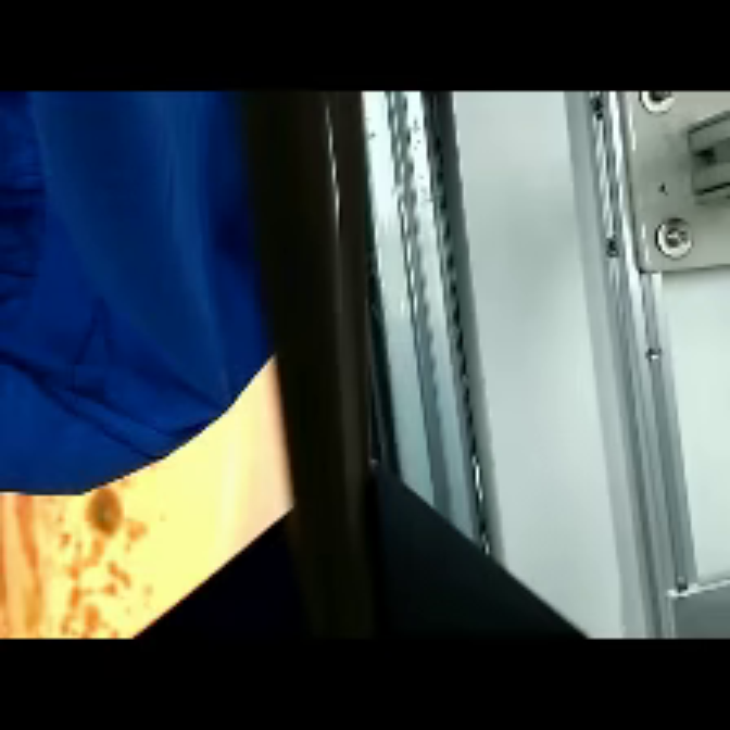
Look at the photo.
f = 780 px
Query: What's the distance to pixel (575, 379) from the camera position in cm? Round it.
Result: 39
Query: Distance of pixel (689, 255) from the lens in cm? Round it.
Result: 39
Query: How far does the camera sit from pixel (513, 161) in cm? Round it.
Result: 38
